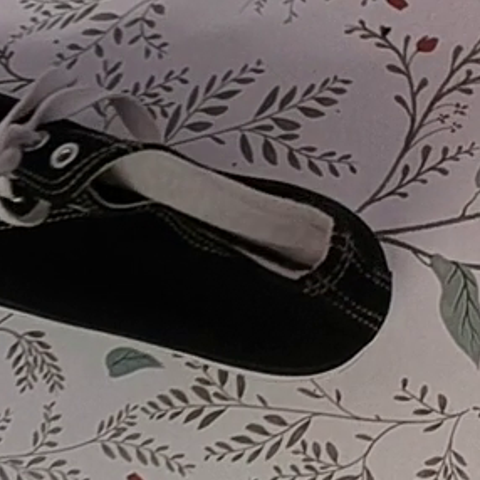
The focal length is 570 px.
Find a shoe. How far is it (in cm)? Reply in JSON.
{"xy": [22, 207], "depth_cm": 18.2}
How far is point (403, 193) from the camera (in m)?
0.193
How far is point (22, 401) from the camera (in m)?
0.227
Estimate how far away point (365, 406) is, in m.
0.185
